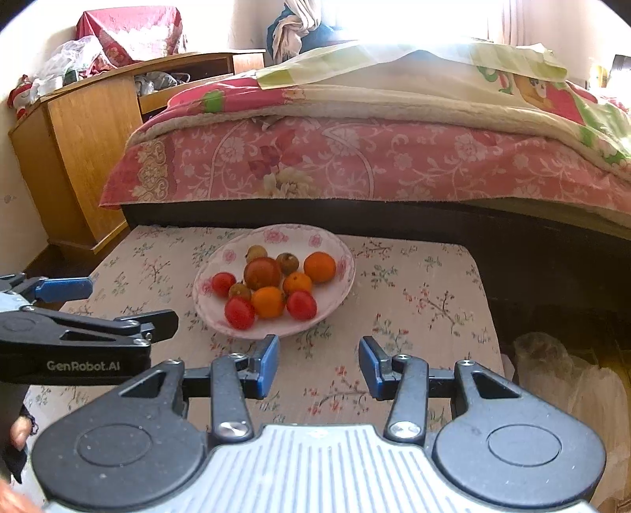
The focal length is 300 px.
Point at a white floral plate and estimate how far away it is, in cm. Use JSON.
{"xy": [299, 239], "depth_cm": 37.7}
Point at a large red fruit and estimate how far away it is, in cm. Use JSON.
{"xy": [237, 310], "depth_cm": 28.1}
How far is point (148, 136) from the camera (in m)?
0.422
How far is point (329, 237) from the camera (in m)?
0.355
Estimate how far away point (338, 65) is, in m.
0.338
